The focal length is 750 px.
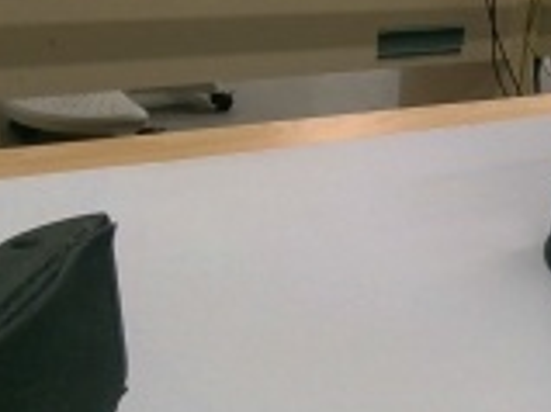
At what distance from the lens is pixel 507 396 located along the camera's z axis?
25.1 cm

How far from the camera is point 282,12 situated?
1.494 metres

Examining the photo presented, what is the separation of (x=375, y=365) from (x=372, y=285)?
2.07 inches

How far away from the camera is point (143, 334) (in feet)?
0.952

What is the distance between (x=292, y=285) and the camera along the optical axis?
0.317 meters

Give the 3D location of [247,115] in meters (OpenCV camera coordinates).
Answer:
(-0.070, -0.256, 2.173)

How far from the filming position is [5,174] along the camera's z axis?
1.489 ft

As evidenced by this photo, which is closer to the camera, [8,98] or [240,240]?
[240,240]

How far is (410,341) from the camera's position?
0.281m

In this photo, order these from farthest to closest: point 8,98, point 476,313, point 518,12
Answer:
point 518,12 → point 8,98 → point 476,313

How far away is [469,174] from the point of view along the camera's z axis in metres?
0.417

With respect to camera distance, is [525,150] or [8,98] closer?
[525,150]

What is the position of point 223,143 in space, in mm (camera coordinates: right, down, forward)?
(-32, -41, 503)

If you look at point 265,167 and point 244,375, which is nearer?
point 244,375

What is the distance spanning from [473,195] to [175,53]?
3.810ft

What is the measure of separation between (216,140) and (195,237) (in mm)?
161

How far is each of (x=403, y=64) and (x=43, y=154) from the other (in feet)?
4.043

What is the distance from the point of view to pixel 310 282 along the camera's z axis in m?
0.319

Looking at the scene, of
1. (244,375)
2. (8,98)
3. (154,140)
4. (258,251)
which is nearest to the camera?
(244,375)

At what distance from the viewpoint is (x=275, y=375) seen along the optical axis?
0.872 ft

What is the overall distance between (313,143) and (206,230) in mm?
122

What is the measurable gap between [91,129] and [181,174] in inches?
62.58

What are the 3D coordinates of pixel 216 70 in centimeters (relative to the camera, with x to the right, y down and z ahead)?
(-11.0, -26.7, 151.9)
